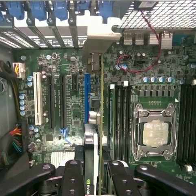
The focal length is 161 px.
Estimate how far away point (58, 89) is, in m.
0.27
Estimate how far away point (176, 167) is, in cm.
28.9
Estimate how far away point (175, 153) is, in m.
0.29
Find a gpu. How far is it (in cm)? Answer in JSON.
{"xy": [92, 147], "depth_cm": 12.4}
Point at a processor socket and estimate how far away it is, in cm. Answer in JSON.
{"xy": [154, 133], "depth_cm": 27.4}
